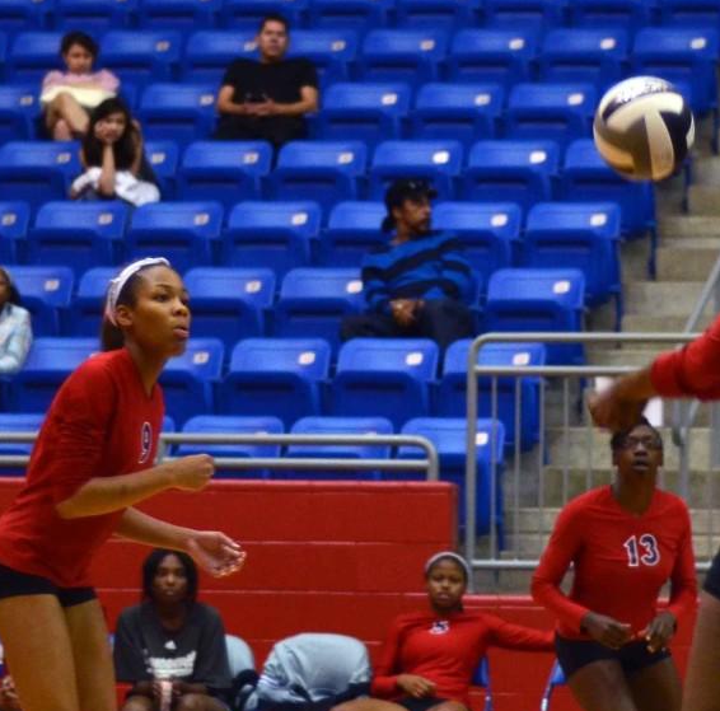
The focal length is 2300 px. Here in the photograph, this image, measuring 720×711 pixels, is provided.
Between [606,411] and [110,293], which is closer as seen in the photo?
[606,411]

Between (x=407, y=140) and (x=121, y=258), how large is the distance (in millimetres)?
2117

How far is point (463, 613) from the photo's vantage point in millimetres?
11162

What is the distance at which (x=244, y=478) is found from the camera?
1209 cm

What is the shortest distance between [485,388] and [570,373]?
0.78 m

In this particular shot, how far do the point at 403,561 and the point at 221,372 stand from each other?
2.04 metres

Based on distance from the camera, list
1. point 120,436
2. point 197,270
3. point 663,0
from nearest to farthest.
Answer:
1. point 120,436
2. point 197,270
3. point 663,0

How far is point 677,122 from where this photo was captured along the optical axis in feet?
24.5

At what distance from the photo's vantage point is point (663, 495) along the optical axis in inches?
375

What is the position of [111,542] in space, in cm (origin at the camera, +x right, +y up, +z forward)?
(-130, -98, 1208)

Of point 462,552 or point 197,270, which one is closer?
point 462,552

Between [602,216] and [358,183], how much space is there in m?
1.88

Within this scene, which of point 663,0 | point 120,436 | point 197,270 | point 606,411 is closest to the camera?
point 606,411

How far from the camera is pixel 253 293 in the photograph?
45.0 feet

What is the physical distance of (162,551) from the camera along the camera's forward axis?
11401 millimetres

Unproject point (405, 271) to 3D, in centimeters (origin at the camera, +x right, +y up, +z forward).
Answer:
(26, 47, 1299)

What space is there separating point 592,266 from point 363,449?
7.49 feet

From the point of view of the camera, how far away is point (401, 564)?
1172 cm

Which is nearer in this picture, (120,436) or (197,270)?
(120,436)

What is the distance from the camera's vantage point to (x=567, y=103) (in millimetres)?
15208

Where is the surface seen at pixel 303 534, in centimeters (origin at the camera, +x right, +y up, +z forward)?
(-29, -92, 1185)

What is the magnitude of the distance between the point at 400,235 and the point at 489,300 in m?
0.64

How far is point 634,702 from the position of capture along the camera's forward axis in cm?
930
